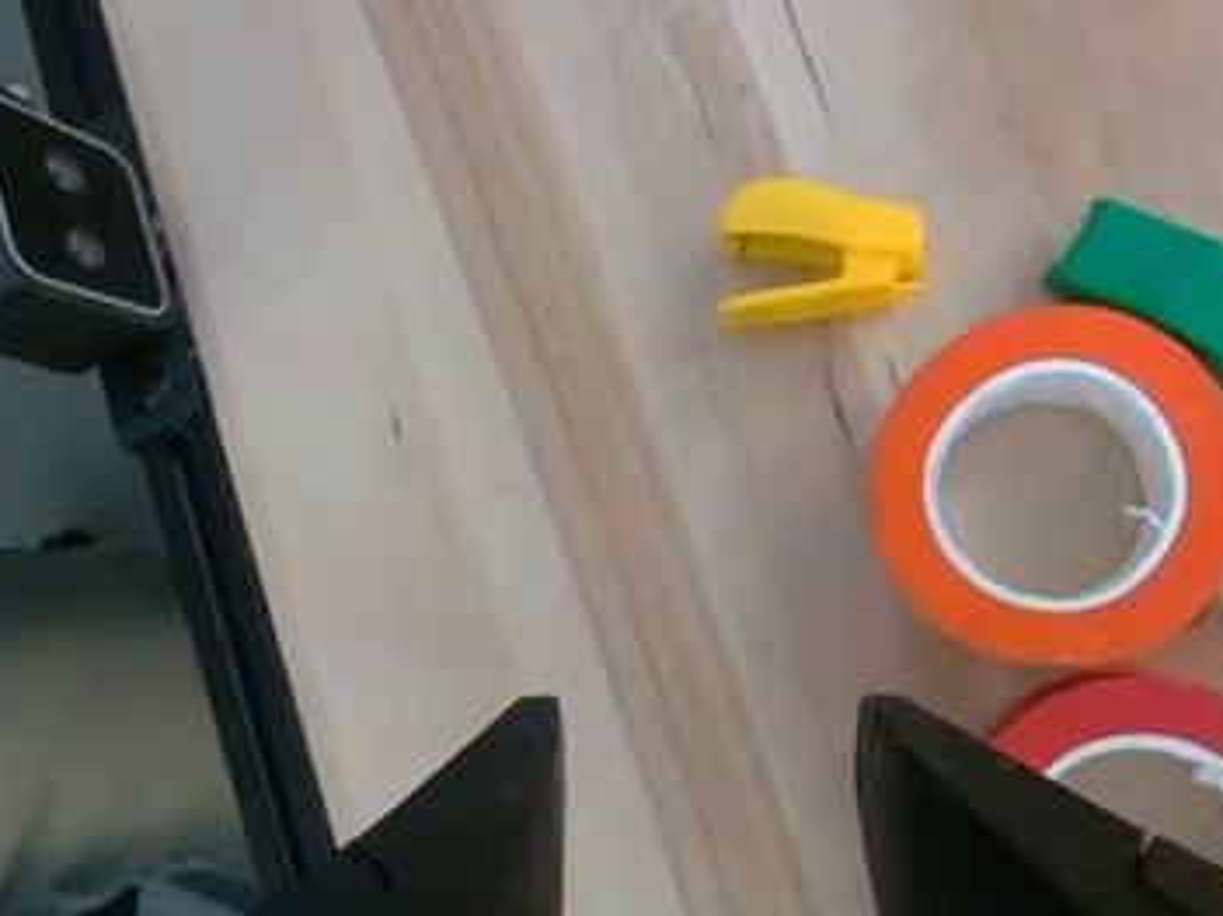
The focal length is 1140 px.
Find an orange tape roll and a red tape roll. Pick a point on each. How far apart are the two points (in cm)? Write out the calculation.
Orange tape roll: at (1057, 356), depth ≈ 19.2 cm
Red tape roll: at (1095, 715), depth ≈ 18.8 cm
Gap in the image plane ≈ 6.0 cm
Depth gap = 19.2 - 18.8 = 0.4 cm
Total distance = √(gap in the image plane² + depth gap²) = √(6.0² + 0.4²) = 6.0 cm
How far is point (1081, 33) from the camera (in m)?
0.215
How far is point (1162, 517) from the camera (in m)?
0.190
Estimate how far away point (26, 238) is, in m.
0.218
